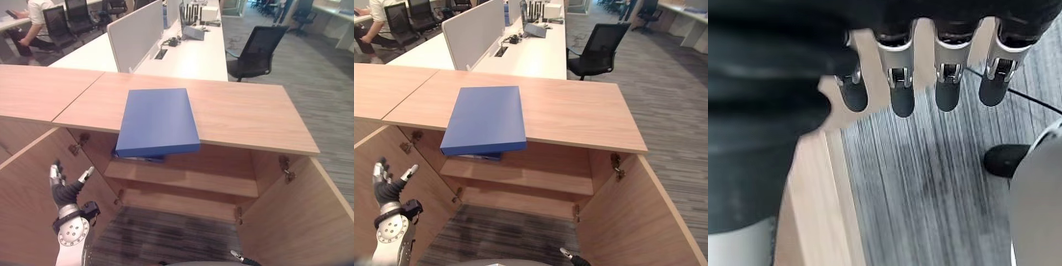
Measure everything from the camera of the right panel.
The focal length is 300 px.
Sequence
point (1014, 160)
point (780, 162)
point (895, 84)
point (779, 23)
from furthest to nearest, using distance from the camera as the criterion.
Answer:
point (1014, 160)
point (895, 84)
point (780, 162)
point (779, 23)

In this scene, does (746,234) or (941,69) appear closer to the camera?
(746,234)

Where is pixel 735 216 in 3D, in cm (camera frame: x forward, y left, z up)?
(7.4, 3.7, -2.1)

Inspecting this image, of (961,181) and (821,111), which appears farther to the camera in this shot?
(961,181)

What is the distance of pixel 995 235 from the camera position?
0.544 meters

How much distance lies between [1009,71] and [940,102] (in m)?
0.053

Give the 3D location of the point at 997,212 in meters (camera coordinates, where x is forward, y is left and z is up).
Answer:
(0.545, -0.209, -0.147)

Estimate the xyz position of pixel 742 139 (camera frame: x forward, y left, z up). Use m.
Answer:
(0.054, 0.025, -0.001)

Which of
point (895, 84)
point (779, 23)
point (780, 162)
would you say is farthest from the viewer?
point (895, 84)

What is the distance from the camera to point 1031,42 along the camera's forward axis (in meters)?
0.119

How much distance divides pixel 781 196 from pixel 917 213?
1.707 feet

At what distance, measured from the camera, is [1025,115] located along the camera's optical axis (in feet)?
1.781

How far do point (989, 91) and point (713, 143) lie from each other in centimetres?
15.9

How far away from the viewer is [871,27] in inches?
2.88

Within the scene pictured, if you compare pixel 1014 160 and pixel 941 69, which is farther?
pixel 1014 160

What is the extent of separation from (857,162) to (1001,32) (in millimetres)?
540

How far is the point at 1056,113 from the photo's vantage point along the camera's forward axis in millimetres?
531

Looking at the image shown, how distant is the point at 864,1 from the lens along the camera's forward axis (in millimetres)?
55

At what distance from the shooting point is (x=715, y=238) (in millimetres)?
74

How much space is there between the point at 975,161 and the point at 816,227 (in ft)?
1.074

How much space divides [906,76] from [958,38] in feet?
0.229

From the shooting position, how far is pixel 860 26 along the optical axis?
0.065m

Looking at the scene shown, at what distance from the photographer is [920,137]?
0.592m
